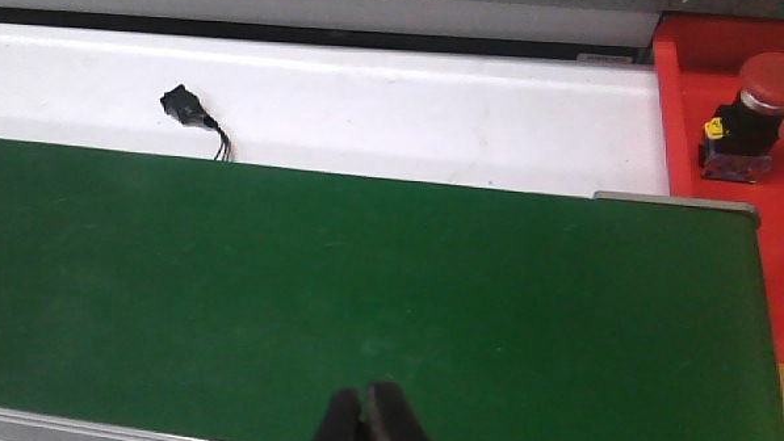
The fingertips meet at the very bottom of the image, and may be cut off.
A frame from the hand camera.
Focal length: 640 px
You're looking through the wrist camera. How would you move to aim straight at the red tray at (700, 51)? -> The lateral and vertical move bringing the gripper in line with the red tray at (700, 51) is 228 mm right and 50 mm up.
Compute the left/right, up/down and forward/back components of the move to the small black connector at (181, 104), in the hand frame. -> Along the gripper's own axes, the small black connector at (181, 104) is offset from the fingertips by 127 mm left, 15 mm up and 369 mm forward.
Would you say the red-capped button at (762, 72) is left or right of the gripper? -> Relative to the end effector, the red-capped button at (762, 72) falls on the right.
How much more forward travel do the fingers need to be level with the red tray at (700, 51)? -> The forward offset of the red tray at (700, 51) from the gripper's fingertips along the gripper's pointing direction is 357 mm.
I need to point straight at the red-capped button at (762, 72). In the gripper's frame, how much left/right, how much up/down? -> To line the gripper up with the red-capped button at (762, 72) in its own frame, it should move 215 mm right and 44 mm up.
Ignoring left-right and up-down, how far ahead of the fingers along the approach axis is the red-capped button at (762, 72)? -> The approach depth from the fingertips to the red-capped button at (762, 72) is about 261 mm.
